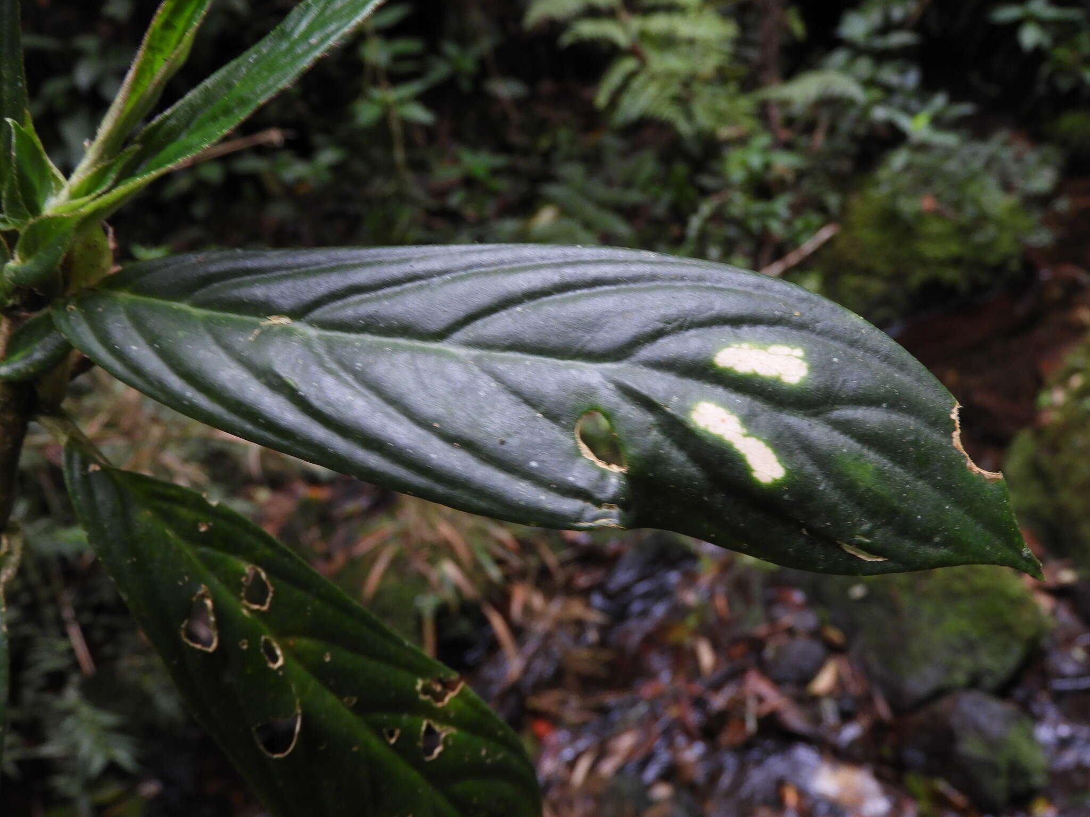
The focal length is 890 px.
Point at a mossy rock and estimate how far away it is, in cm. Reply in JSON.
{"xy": [933, 626], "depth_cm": 92.2}
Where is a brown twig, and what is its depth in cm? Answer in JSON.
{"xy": [801, 251], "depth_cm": 127.0}
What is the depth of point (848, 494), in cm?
36.2
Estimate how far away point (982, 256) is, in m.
1.235
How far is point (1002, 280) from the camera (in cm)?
124.2
